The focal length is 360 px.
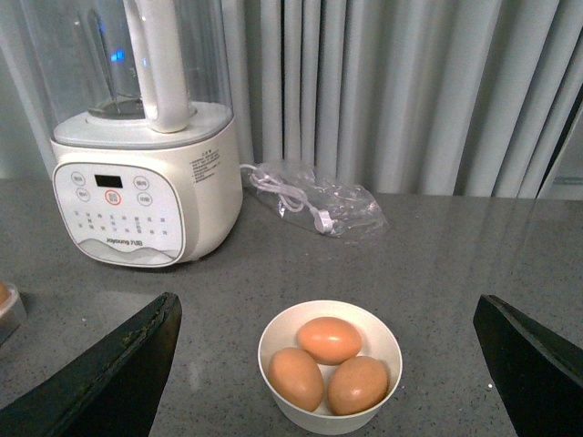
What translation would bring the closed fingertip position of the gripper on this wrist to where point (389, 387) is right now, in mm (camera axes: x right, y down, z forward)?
(69, 108, 187)

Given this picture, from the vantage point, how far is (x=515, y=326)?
0.08m

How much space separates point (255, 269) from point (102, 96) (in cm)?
28.2

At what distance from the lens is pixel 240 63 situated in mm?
561

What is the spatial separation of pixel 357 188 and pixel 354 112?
13.4cm

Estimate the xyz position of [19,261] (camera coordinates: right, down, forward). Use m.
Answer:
(-0.368, 0.051, 0.484)

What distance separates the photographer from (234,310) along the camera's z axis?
1.331 ft

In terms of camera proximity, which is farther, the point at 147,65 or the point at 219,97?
the point at 219,97

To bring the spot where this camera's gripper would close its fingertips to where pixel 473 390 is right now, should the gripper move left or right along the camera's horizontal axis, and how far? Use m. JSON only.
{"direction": "right", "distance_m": 0.155}

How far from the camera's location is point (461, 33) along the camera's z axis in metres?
0.55

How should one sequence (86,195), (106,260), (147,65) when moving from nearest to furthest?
(147,65), (86,195), (106,260)

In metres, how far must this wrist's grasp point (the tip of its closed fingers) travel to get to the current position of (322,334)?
0.24

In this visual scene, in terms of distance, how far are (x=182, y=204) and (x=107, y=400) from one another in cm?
34.2

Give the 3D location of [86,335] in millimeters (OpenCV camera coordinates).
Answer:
(-214, 117, 375)

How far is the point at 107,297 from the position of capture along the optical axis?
1.392ft

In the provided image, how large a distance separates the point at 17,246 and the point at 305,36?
0.52 metres

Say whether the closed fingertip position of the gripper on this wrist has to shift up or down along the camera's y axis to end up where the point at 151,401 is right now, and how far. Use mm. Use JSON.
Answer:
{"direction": "down", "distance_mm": 20}

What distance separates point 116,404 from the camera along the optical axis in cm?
7.1

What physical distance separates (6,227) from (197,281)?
1.165ft

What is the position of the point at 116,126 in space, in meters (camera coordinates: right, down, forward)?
(-0.200, -0.111, 0.409)

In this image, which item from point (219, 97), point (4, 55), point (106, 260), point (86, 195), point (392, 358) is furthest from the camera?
point (4, 55)

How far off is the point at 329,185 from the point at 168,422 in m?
0.40

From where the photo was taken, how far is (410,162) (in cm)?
66.7

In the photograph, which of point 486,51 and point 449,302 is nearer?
point 449,302

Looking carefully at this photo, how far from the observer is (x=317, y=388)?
0.28m

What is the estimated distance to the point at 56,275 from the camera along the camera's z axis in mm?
459
